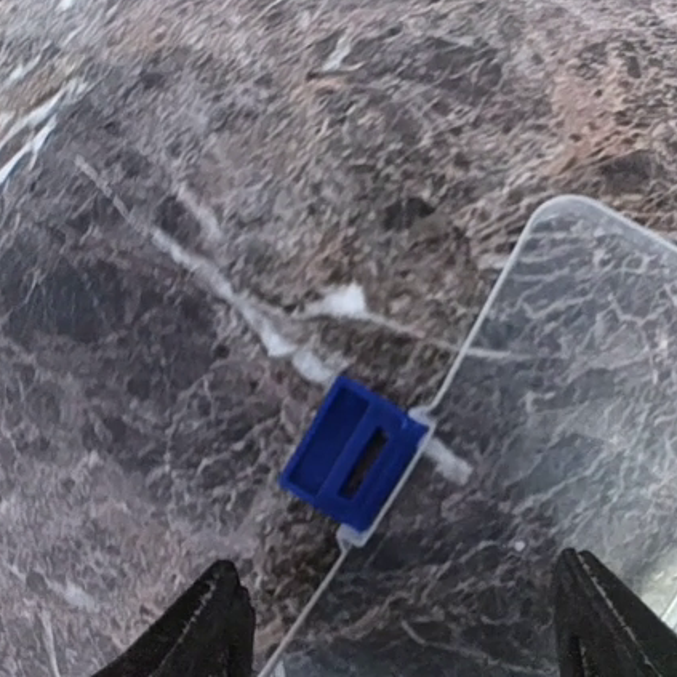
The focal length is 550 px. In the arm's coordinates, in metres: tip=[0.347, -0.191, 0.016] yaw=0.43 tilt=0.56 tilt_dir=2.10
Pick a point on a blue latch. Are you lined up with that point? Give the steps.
Blue latch: at (352, 456)
Spot straight below the gripper: (406, 572)
Error right in the picture: about -0.010 m
Error up in the picture: about 0.024 m
Picture right, in the arm's axes = (cos(yaw), sin(yaw)) = (cos(0.43), sin(0.43)) = (0.909, 0.417)
Picture up, in the arm's axes = (-sin(yaw), cos(yaw)) = (-0.417, 0.909)
Move = error right * picture right + error up * picture up = -0.010 * (0.909, 0.417) + 0.024 * (-0.417, 0.909) = (-0.019, 0.018) m
Goal = tip + move = (0.347, -0.191) + (-0.019, 0.018) = (0.328, -0.173) m
Length of the move = sqrt((-0.019)^2 + 0.018^2) = 0.026 m
Lined up (within 0.02 m)? 0.026 >= 0.02, so no
